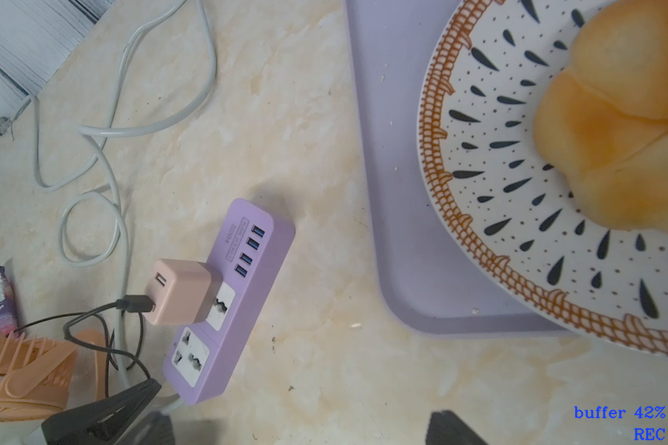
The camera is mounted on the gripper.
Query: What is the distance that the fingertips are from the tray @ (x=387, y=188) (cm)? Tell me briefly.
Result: About 15.4cm.
